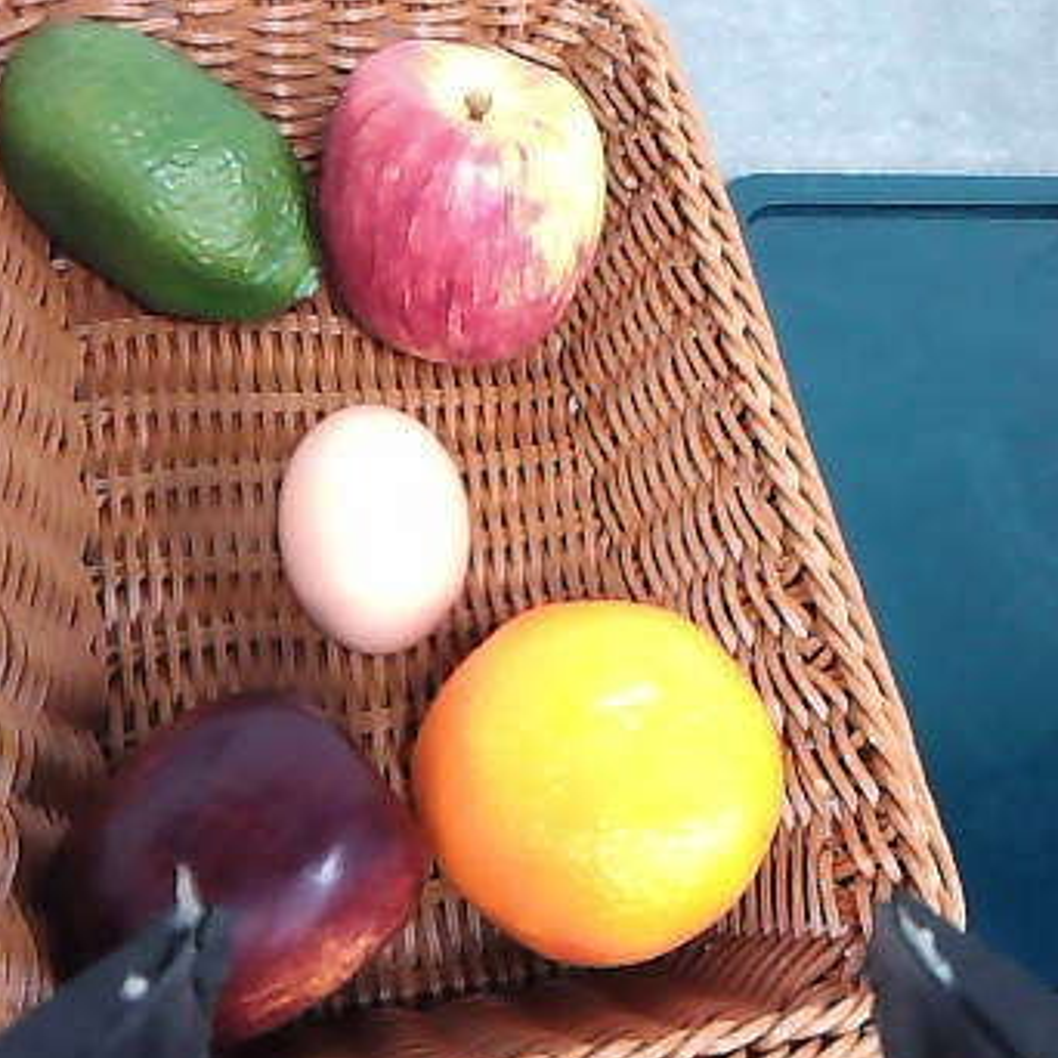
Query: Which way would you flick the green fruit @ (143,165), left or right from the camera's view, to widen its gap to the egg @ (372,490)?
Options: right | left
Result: left
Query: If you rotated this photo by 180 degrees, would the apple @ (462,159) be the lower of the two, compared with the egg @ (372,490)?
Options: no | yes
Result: yes
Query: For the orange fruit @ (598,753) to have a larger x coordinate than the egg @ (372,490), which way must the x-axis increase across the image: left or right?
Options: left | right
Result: right
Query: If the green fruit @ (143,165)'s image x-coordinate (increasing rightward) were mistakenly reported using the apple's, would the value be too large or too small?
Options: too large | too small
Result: too large
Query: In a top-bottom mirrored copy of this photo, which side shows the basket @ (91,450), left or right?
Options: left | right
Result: left
